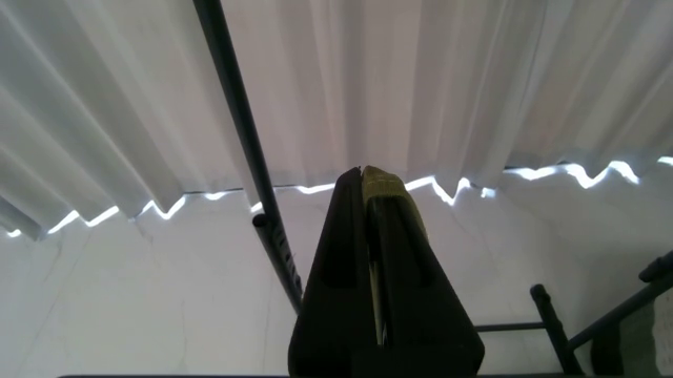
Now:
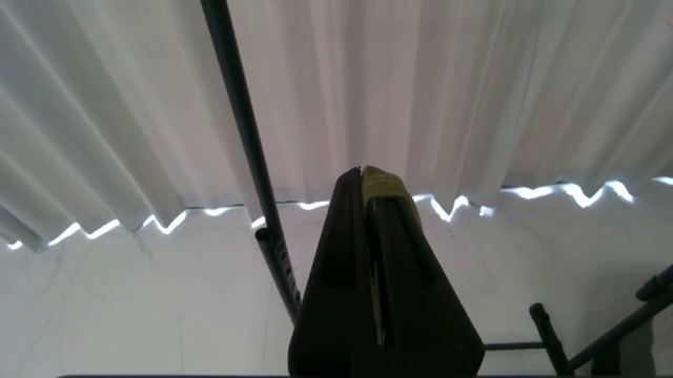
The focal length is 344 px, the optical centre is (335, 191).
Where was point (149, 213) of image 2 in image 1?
[149, 199]
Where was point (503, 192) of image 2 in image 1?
[505, 173]
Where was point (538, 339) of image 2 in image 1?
[539, 320]
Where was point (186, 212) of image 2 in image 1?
[186, 197]
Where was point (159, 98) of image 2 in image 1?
[153, 81]
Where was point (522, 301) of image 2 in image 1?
[522, 283]
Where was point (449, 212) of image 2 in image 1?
[452, 195]
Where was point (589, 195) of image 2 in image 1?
[592, 176]
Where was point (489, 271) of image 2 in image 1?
[490, 253]
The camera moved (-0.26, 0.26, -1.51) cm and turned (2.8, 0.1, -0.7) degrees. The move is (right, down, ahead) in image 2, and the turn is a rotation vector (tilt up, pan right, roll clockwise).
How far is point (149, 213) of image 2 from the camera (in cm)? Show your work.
Same point in image 1: (149, 199)
Lens distortion: small
Corrected for the turn = (149, 199) rotated by (-2.8, -0.1, 0.7) degrees = (148, 214)
Disparity in x = 148 - 149 = -1 px, too small to triangulate
Depth by eye ≈ 145.2 cm
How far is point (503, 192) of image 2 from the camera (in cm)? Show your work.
Same point in image 1: (505, 173)
Lens distortion: small
Corrected for the turn = (505, 173) rotated by (-2.8, -0.1, 0.7) degrees = (504, 192)
Disparity in x = 504 - 503 = 1 px, too small to triangulate
Depth by eye ≈ 146.6 cm
